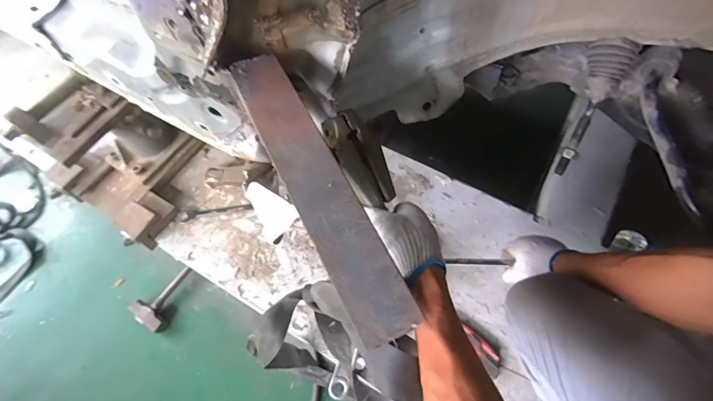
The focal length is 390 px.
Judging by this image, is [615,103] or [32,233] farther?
[32,233]

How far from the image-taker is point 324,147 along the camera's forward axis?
326 mm

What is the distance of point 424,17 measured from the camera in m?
0.503

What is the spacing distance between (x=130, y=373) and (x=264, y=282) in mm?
745

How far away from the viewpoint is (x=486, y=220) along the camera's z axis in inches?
35.97

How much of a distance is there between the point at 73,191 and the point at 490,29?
39.09 inches

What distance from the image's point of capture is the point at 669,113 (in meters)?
0.614

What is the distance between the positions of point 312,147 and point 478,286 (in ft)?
2.087

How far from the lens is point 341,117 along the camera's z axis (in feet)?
1.504

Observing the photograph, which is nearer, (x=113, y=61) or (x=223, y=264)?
(x=113, y=61)

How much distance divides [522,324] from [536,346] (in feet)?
0.107

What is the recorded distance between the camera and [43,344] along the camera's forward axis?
4.406 feet

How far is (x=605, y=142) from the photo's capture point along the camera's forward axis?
100.3 cm

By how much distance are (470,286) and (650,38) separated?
0.547 meters

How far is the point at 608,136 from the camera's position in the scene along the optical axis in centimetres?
100.2

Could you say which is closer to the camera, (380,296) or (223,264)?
(380,296)

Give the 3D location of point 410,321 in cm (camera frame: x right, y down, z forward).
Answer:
(3.8, 8.5, 27.2)

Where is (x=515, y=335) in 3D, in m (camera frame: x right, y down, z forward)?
(0.231, 0.195, 0.563)

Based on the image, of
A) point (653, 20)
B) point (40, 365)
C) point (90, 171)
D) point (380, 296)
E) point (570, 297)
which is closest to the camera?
point (380, 296)

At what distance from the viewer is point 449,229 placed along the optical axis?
0.898 meters

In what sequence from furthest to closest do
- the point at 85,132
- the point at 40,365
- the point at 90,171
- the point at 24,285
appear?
the point at 24,285
the point at 40,365
the point at 90,171
the point at 85,132

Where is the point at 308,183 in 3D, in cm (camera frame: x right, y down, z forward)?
(-3.9, -1.4, 31.7)

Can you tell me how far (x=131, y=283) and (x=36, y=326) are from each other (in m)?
0.356
